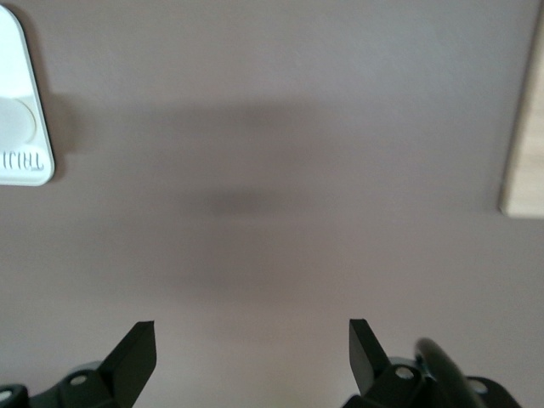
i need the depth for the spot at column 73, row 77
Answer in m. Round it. 0.40 m
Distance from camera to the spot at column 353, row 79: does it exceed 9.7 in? yes
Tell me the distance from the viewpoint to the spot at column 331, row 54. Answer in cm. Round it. 36 cm
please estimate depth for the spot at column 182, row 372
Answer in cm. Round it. 55 cm
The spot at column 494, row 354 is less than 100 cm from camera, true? yes
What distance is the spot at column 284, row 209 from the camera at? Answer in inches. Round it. 17 in
